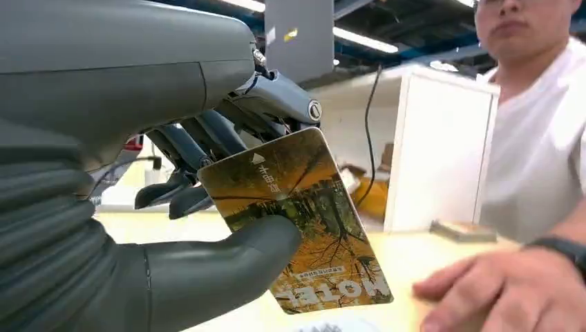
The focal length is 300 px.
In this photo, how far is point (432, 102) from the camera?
474 millimetres

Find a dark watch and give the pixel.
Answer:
(562, 247)

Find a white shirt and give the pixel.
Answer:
(539, 159)

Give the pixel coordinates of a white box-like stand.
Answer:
[443, 151]

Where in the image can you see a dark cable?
(367, 125)

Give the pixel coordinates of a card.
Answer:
[304,221]

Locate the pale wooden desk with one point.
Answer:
(407, 252)

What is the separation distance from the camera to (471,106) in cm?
50.5
